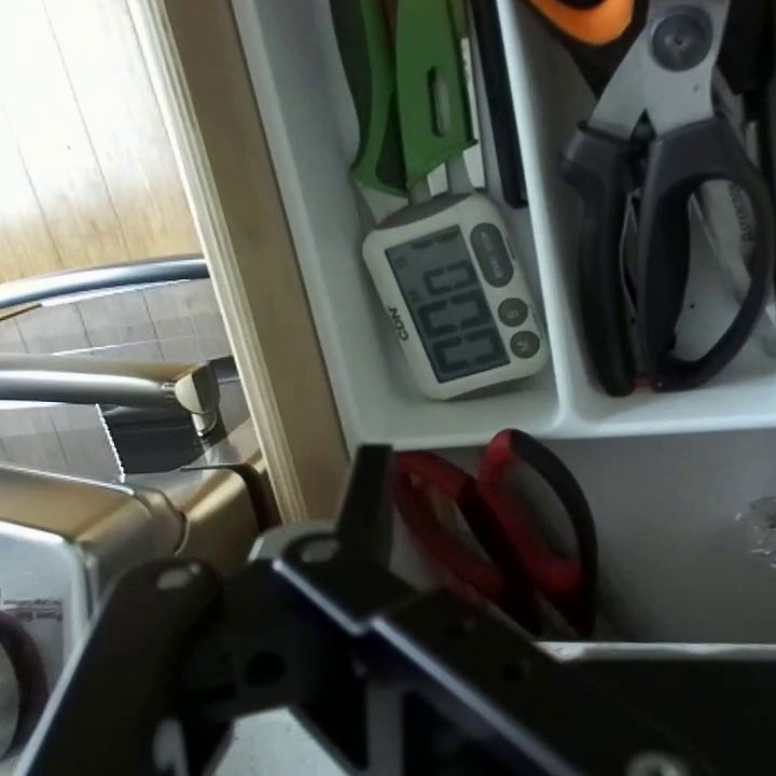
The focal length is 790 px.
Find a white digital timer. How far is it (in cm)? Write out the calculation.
Position in the image: (465, 324)
Edges: (420, 203), (488, 386)
Size in the image = sqrt((488 - 420)**2 + (386 - 203)**2) = 195 px
True size ~ 8.3 cm
Depth = focal length * true size / size in the image = 790 * 8.3 / 195 = 33.6 cm
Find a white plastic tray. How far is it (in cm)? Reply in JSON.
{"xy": [676, 456], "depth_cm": 35.0}
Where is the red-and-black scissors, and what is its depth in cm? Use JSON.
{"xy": [522, 574], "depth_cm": 35.3}
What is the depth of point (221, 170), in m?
0.282
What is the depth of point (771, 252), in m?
0.283
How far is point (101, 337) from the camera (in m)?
1.339
